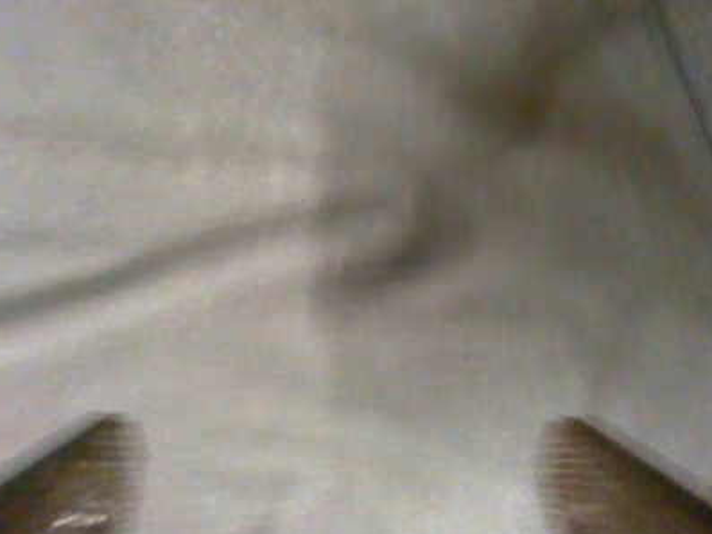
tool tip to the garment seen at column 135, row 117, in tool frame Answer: 0.06m to the left, then 0.03m up, then 0.10m forward.
